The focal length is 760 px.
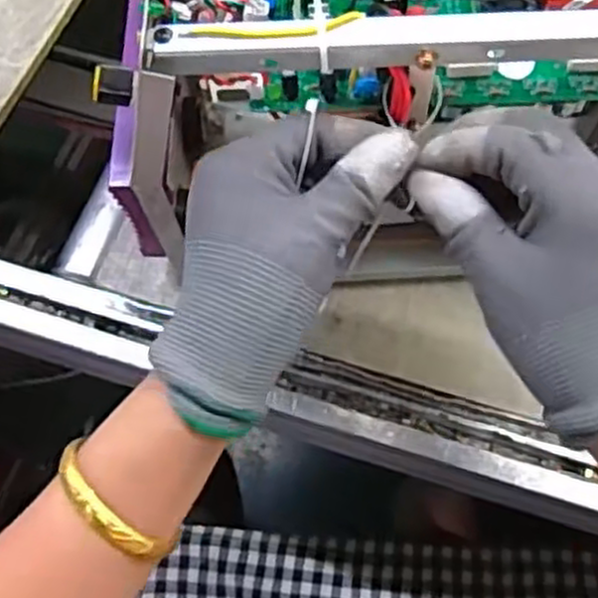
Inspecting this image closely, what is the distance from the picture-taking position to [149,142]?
34.0cm

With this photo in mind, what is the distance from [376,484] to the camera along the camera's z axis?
1183mm

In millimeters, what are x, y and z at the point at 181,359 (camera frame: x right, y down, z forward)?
(-45, 21, 314)

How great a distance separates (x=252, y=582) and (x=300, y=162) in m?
0.41

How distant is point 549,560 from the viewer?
642mm

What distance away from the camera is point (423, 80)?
0.32m

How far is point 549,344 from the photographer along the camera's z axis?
0.30m

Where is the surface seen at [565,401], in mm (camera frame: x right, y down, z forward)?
(107, 39, 306)

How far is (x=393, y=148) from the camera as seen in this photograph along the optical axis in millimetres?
320

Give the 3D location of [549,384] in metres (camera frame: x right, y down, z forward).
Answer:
(0.101, 0.032, 0.306)

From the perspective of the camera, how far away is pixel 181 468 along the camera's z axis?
330mm

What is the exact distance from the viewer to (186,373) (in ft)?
1.02

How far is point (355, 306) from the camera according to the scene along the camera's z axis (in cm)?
50.7
